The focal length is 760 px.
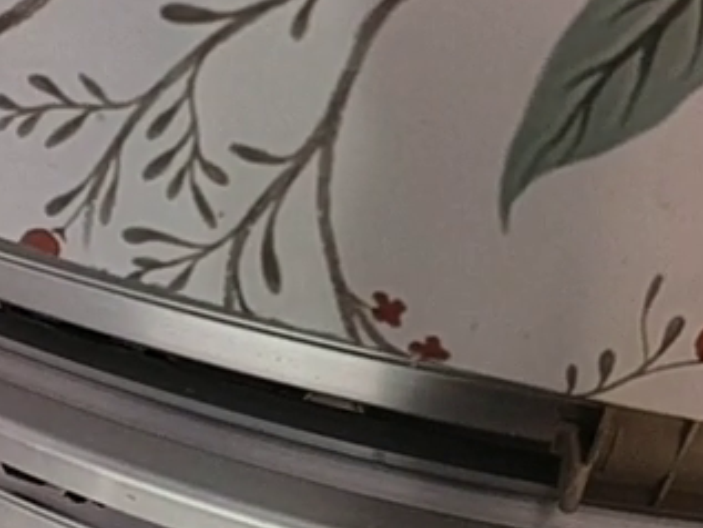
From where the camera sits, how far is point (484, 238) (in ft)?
0.257

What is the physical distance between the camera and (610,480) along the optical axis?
0.102m

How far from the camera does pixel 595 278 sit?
0.077 m

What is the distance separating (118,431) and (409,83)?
0.074 meters

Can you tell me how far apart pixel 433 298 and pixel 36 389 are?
2.91 inches

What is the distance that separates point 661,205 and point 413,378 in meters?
0.050

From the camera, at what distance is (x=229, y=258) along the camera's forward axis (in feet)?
0.289

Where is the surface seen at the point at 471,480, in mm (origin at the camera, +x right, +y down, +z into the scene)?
(17, 32, 107)

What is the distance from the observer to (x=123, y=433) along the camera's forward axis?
0.115 meters

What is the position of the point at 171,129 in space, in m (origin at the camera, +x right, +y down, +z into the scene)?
(-0.021, -0.015, 0.083)

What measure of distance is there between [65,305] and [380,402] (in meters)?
0.054

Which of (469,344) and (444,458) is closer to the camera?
(469,344)

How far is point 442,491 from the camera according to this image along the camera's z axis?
0.351ft

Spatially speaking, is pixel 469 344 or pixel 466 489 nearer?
pixel 469 344

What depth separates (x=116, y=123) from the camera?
0.085 m

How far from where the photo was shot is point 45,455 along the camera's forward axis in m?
0.115

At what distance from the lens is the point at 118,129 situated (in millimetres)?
85

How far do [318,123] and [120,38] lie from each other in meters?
0.025

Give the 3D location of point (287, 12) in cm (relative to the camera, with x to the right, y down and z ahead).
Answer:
(-0.7, -2.5, 7.4)

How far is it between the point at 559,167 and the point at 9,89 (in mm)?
67
